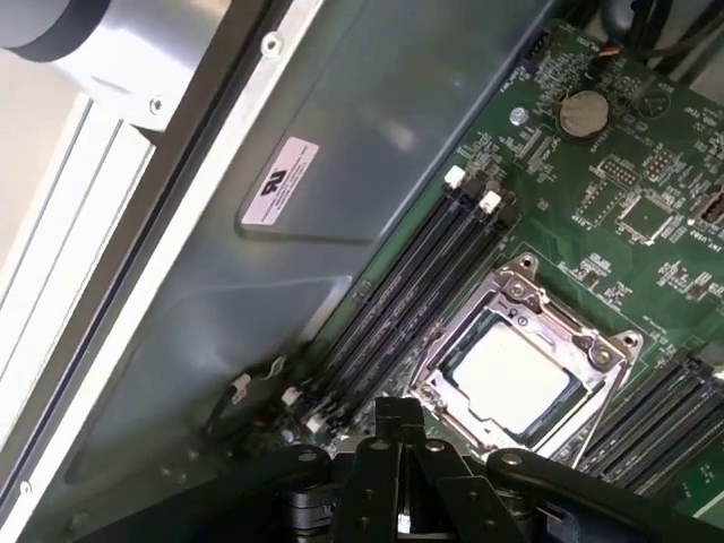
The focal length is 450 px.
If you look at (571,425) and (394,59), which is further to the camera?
(571,425)

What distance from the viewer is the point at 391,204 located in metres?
0.216

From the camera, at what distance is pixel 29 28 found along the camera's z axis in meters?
0.209

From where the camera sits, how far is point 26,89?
1.182 feet

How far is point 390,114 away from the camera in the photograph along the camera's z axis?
0.518 ft

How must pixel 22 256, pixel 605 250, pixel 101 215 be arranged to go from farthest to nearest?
pixel 22 256 → pixel 101 215 → pixel 605 250

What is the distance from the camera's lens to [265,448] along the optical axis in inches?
10.89

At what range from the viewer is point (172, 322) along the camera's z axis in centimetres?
14.3

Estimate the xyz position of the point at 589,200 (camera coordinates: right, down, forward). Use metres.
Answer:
(0.102, -0.034, 0.200)

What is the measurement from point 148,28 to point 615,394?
0.965 feet

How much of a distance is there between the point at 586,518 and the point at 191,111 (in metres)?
0.118

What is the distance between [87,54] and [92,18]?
0.020 metres

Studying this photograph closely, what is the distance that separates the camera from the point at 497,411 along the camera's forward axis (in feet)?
0.698

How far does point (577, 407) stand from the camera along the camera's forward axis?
0.662 ft

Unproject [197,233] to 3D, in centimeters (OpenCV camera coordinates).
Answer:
(-4.4, -1.2, 11.9)

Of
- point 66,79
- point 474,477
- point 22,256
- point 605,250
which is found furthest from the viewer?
point 22,256

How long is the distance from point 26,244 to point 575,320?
1.454ft

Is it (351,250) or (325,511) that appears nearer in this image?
(325,511)

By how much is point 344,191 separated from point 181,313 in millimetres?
73

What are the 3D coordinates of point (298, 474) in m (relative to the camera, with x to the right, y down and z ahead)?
(-0.015, 0.045, 0.102)

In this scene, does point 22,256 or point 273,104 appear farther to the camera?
point 22,256

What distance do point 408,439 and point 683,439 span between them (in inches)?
5.44

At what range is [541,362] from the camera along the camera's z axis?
0.669 feet
